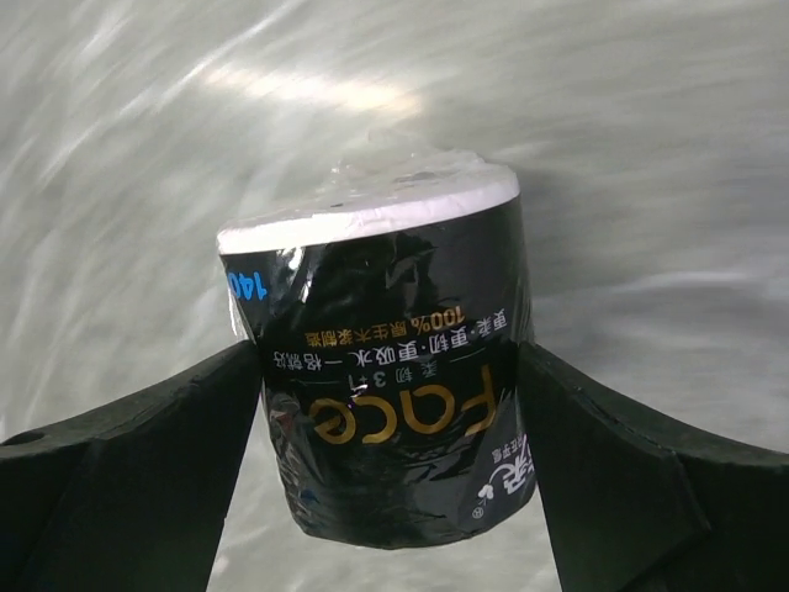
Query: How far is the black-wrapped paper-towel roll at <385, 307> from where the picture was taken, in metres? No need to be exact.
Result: 0.13
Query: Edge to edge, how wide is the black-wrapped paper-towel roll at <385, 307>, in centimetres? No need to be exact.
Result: 9
